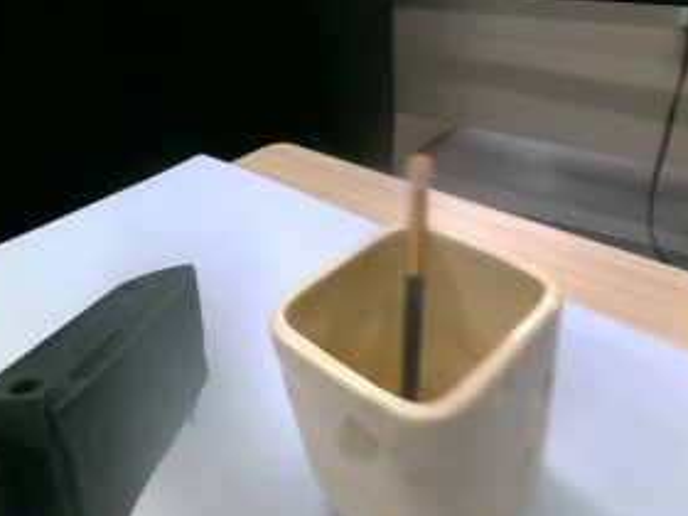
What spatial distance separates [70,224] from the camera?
0.507 m

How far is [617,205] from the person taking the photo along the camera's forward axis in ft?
5.074

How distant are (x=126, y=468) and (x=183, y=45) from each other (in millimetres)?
1200

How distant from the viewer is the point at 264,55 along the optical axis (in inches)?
52.05

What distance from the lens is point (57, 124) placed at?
956mm

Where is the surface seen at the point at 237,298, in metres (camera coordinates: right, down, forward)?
(-0.072, 0.028, 0.381)

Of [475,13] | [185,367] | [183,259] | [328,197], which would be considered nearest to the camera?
[185,367]

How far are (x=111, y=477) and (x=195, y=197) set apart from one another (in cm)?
46.6

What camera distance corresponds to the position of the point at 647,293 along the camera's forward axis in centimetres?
35.0

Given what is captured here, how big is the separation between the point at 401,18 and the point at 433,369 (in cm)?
151.4

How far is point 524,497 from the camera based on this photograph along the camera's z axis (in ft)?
0.715

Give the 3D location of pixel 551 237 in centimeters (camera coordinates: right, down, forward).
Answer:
(17.0, -1.7, 42.1)

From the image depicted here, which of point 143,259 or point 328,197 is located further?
point 328,197

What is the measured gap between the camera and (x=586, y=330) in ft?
0.998

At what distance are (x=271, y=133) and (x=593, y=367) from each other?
3.973 ft

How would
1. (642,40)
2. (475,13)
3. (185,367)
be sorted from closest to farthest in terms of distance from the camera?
(185,367), (642,40), (475,13)

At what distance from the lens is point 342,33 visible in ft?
4.061

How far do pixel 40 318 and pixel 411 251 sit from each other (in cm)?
29.8

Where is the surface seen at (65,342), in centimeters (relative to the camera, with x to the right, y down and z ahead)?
(-3.4, 1.0, 7.0)

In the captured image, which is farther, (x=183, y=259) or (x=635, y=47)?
(x=635, y=47)

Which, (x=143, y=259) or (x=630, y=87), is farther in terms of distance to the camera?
(x=630, y=87)

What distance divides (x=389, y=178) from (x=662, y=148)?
1015mm

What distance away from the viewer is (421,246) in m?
0.220
